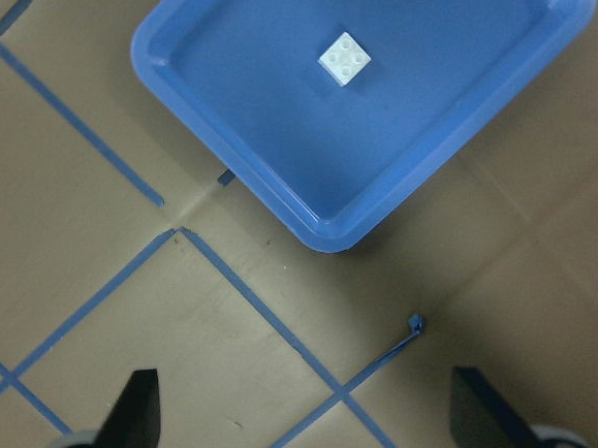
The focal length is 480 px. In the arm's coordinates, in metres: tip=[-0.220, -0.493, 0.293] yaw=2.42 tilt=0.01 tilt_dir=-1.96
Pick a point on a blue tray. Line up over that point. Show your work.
Blue tray: at (457, 29)
Spot straight below the gripper: (286, 228)
Offset right in the picture: about 0.158 m
Offset up in the picture: about 0.180 m
Picture right, in the arm's axes = (cos(yaw), sin(yaw)) = (cos(2.42), sin(2.42)) = (-0.751, 0.661)
Picture up, in the arm's axes = (-sin(yaw), cos(yaw)) = (-0.661, -0.751)
Move = offset right * picture right + offset up * picture up = 0.158 * (-0.751, 0.661) + 0.180 * (-0.661, -0.751) = (-0.238, -0.031) m
Goal = tip + move = (-0.220, -0.493) + (-0.238, -0.031) = (-0.458, -0.524) m
Distance to move = sqrt((-0.238)^2 + (-0.031)^2) = 0.240 m
Already lined up (within 0.02 m)? 0.240 >= 0.02, so no
